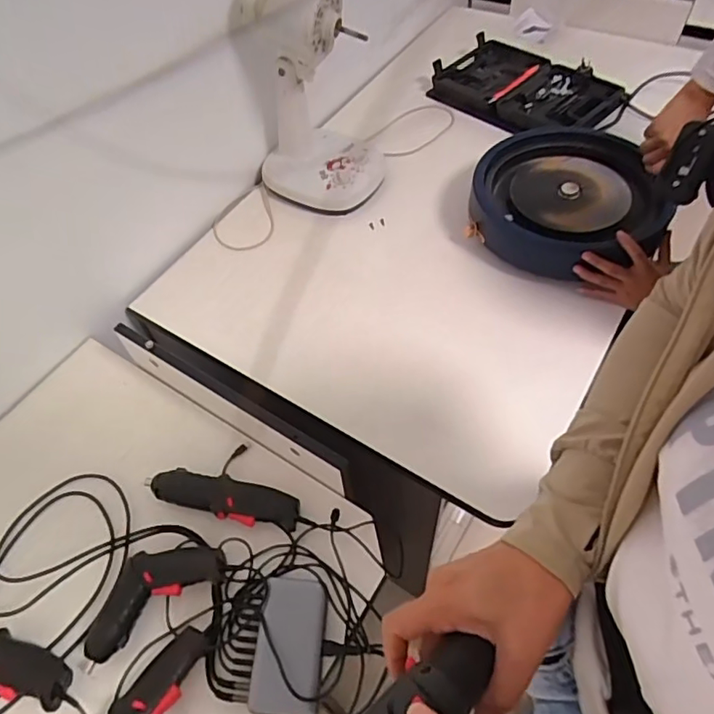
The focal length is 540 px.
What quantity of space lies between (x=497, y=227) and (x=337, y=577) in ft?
1.936

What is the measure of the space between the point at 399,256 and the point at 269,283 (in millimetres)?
229

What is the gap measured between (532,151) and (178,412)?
76.1cm

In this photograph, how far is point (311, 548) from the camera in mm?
683

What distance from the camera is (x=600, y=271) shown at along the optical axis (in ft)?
2.690

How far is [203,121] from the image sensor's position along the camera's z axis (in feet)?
3.244

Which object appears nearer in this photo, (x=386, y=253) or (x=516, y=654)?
(x=516, y=654)

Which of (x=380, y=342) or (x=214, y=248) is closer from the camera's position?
(x=380, y=342)

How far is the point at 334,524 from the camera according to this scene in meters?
0.687

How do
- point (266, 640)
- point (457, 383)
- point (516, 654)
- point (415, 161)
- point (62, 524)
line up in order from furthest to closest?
point (415, 161) → point (457, 383) → point (62, 524) → point (266, 640) → point (516, 654)

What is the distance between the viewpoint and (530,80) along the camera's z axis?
119.5cm

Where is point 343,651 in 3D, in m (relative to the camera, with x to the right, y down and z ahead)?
(-0.016, 0.321, 0.609)

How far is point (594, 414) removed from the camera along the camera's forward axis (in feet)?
1.298

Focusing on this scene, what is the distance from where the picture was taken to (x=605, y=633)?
369 millimetres

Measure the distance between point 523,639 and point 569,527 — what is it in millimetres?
72

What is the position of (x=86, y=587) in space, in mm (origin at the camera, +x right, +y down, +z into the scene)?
(-335, 284, 667)

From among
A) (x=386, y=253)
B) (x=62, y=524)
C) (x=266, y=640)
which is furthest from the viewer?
(x=386, y=253)

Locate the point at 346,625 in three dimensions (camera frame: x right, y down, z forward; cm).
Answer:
(-1.3, 29.9, 62.2)

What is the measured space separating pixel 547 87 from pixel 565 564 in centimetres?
113.2

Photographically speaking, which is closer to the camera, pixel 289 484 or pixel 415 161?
pixel 289 484

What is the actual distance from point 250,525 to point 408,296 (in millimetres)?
432

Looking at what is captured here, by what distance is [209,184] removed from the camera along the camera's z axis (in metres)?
1.158

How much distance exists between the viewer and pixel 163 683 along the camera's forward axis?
0.583 meters
